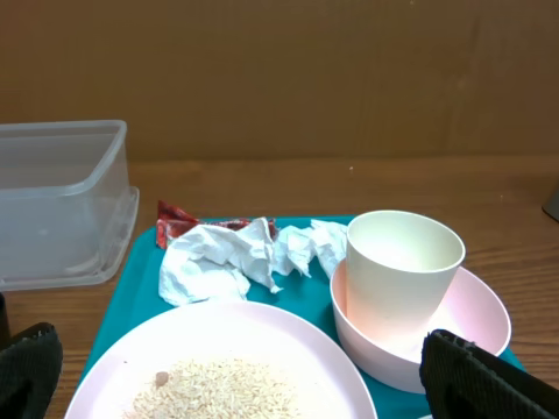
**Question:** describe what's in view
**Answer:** A teal tray on a wooden table holds a pale plate with rice-like grains, crumpled white tissue, a red wrapper and a pale pink bowl with a cup in it. A clear plastic container sits to the left of the tray. Dark gripper fingers show at the lower left and lower right.

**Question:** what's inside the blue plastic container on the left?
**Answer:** The container on the left is clear rather than blue, and it looks empty.

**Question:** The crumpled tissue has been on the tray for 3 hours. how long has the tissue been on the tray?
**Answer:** The tissue has been there for 3 hours.

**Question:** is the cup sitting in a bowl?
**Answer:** Yes, the cup is sitting in the pale pink bowl.

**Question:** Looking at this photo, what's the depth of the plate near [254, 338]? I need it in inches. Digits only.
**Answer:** 11.3

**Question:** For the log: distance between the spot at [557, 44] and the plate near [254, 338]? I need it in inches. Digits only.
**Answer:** 23.7

